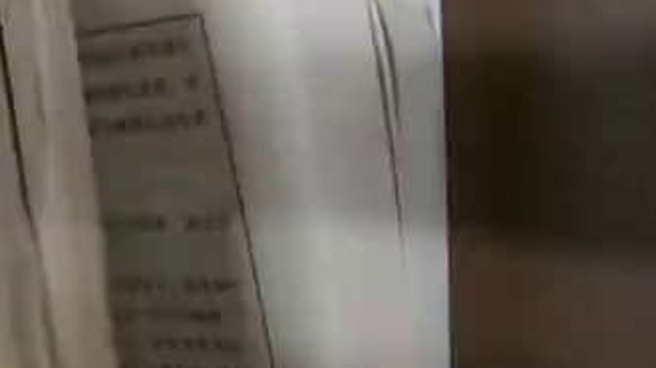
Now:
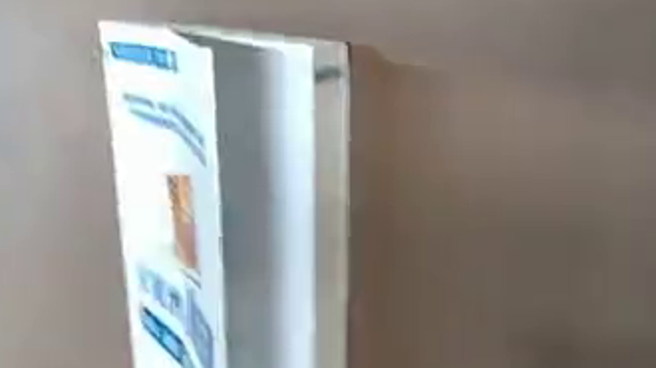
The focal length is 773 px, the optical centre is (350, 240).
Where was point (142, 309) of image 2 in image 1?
out of view
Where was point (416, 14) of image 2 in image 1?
out of view
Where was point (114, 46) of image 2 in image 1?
hidden
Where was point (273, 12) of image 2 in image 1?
out of view
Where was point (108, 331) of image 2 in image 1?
out of view
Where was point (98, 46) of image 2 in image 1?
hidden
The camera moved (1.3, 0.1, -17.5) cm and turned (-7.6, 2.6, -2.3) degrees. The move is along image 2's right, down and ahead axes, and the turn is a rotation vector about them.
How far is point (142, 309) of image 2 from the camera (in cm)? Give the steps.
Match in image 1: out of view, so can't triangulate
Depth ≈ 40.8 cm
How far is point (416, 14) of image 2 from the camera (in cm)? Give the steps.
Match in image 1: out of view, so can't triangulate
Depth ≈ 25.9 cm
